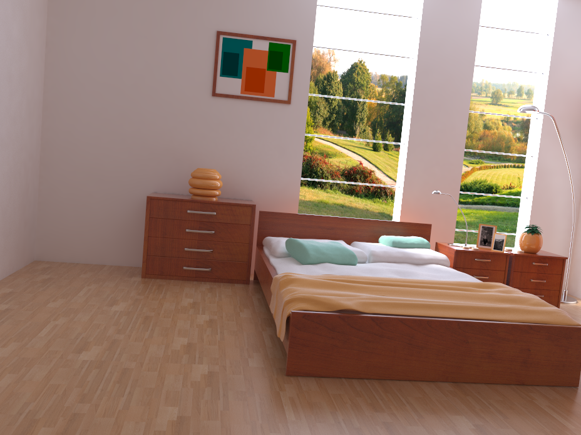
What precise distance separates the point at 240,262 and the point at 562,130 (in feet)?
10.1

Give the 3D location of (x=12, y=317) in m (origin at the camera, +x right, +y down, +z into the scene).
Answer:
(-1.49, 0.53, 2.95)

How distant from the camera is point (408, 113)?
15.7 feet

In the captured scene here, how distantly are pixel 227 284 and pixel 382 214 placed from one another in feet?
10.5

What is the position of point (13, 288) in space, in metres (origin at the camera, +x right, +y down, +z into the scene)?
(-1.77, 0.45, 3.52)

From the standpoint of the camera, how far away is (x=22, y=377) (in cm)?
221

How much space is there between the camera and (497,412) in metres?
2.32

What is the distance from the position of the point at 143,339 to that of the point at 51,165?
86.6 inches

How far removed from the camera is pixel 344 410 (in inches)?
86.1

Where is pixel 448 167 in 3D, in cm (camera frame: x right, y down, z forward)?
(137, -44, 482)

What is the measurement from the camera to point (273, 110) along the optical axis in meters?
4.56

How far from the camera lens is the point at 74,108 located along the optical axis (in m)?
4.34

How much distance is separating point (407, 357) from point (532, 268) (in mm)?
2165

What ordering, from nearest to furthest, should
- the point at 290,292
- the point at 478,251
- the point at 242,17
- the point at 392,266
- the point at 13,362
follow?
the point at 13,362 → the point at 290,292 → the point at 392,266 → the point at 478,251 → the point at 242,17

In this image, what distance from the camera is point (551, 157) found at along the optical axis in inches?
195

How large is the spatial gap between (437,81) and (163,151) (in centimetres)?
237

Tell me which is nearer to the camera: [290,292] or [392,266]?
[290,292]

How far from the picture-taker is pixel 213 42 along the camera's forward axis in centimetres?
443

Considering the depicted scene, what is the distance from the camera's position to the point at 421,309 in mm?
2651

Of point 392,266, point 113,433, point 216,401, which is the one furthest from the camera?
point 392,266

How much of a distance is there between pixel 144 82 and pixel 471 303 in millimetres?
3013

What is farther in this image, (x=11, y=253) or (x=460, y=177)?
(x=460, y=177)

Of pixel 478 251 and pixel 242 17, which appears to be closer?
pixel 478 251
